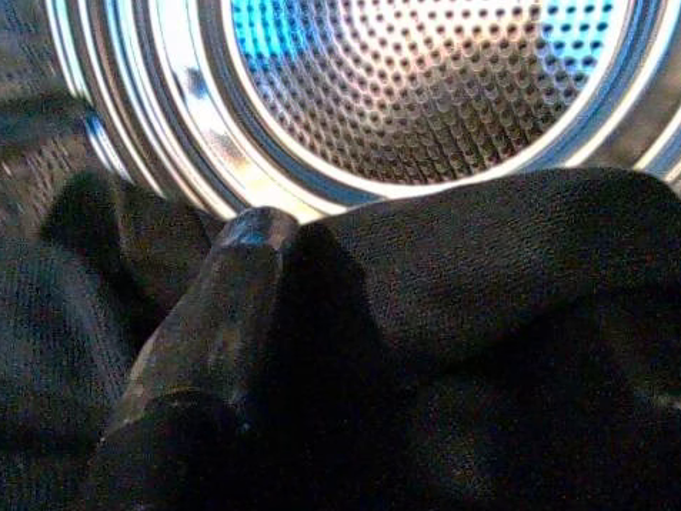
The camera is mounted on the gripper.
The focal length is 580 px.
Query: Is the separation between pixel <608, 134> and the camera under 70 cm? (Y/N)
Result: Y.
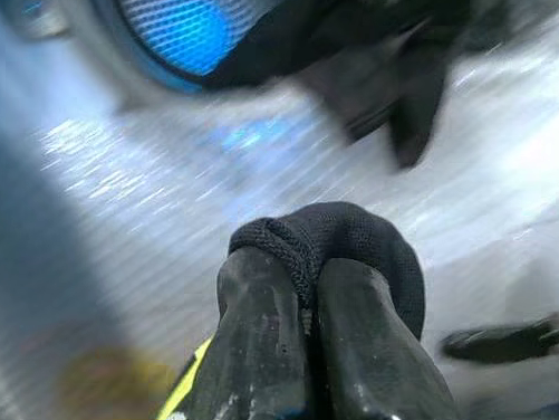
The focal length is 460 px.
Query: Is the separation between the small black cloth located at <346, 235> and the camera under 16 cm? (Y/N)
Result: Y.
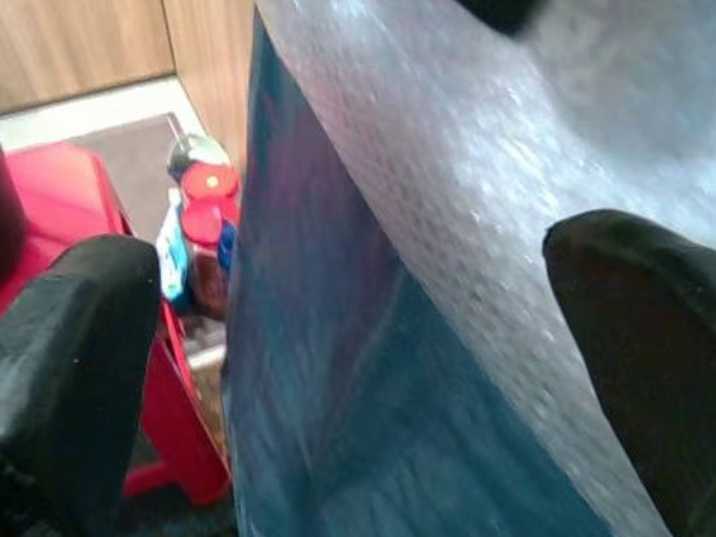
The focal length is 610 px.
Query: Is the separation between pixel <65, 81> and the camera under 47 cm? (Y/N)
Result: N.
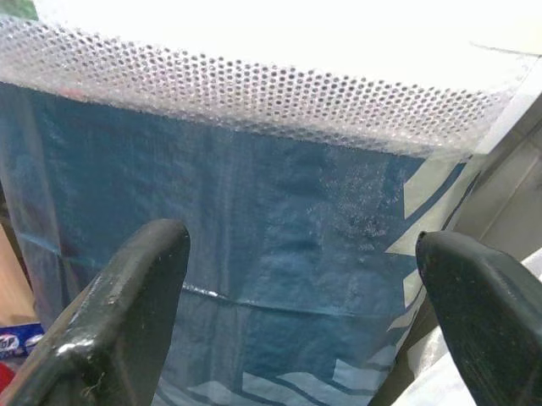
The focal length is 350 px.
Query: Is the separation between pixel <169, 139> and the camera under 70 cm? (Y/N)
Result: Y.
